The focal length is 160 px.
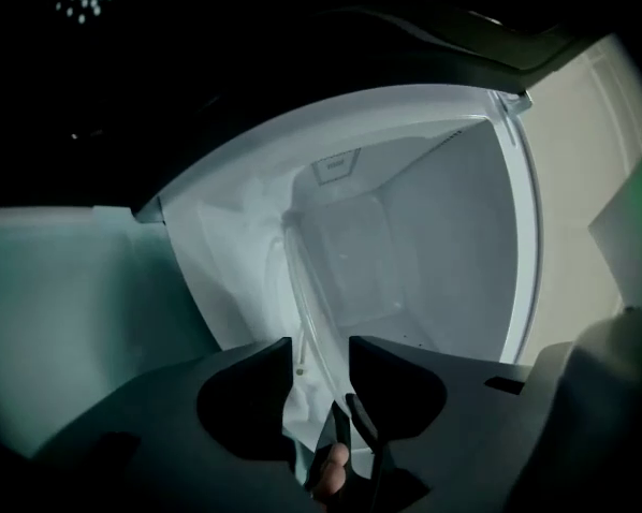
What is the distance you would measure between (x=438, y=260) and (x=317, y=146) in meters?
0.22

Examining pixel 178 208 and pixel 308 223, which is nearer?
pixel 178 208

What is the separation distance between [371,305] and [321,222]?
218mm

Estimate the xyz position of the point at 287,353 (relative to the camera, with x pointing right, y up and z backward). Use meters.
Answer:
(-0.020, -0.058, -0.086)

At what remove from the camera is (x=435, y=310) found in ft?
0.77

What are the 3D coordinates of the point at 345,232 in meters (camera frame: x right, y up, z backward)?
(0.050, 0.050, -0.329)

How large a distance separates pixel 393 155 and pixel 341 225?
7.25 inches

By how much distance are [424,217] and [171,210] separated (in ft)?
0.87

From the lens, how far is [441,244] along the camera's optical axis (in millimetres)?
186

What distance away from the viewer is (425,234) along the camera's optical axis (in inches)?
8.44

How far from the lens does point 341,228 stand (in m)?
0.33

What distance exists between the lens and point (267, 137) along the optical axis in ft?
0.20

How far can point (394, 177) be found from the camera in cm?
23.0

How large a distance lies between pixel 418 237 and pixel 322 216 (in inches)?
7.13

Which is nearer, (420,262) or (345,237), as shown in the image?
(420,262)

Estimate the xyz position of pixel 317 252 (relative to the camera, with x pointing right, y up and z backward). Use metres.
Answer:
(-0.008, 0.008, -0.337)

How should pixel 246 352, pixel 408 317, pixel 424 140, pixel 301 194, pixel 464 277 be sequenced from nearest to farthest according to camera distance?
pixel 246 352 → pixel 424 140 → pixel 464 277 → pixel 301 194 → pixel 408 317

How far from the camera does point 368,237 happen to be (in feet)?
1.08

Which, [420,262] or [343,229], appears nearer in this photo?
[420,262]

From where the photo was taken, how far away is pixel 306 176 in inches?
7.22

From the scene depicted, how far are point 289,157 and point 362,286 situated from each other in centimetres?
32.3

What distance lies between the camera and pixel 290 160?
0.07 metres

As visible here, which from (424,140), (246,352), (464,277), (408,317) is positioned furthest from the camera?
(408,317)
